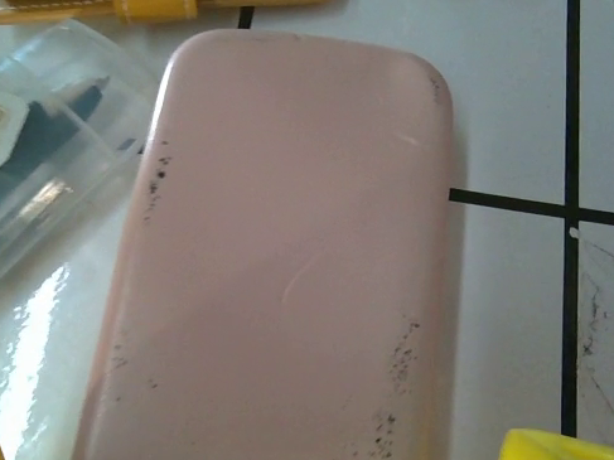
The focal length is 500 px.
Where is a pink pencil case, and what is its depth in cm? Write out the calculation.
Location: (276, 298)
Opposite edges: (109, 297), (436, 331)
Size in pixels = sqrt((436 - 109)^2 + (331 - 297)^2) = 329 px
Physical size ≈ 7.3 cm
Distance from the camera = focal length * physical size / size in pixels = 500 * 7.3 / 329 = 11.1 cm
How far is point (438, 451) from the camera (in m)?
0.124
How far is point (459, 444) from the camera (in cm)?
12.5
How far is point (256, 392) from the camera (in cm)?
10.4
